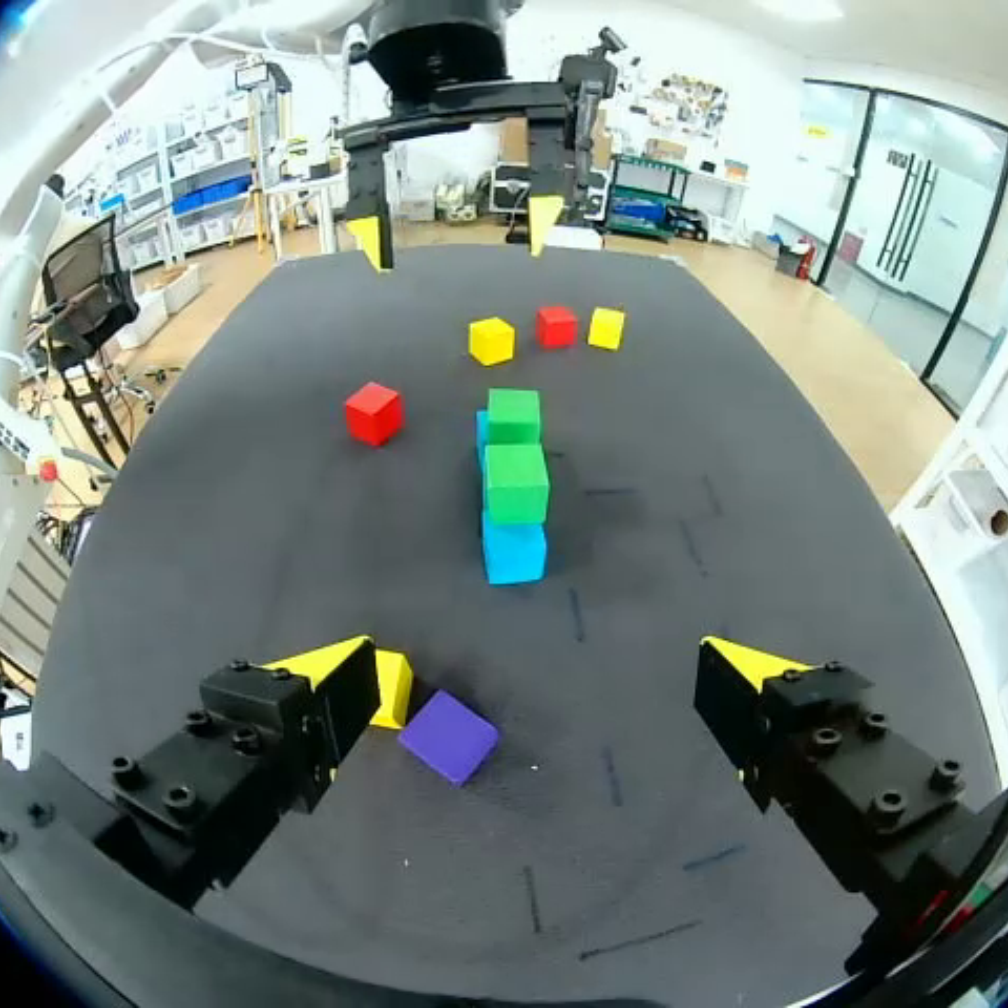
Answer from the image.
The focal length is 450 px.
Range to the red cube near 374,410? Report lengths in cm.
About 28.3 cm.
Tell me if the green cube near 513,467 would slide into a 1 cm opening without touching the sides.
No.
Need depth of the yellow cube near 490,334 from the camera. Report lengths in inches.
About 14.5 in.
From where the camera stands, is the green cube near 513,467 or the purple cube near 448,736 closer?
The purple cube.
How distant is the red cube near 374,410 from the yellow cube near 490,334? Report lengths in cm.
About 13.5 cm.
